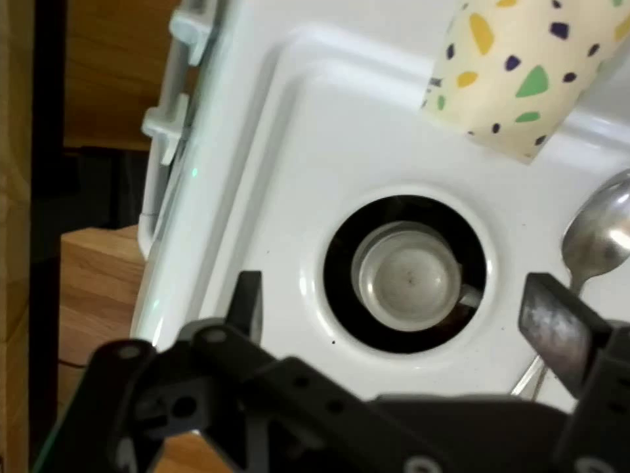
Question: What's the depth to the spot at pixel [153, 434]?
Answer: 109 millimeters from the camera.

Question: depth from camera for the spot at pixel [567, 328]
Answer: Looks like 134 millimeters.

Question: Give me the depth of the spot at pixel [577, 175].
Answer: Somewhere near 297 millimeters.

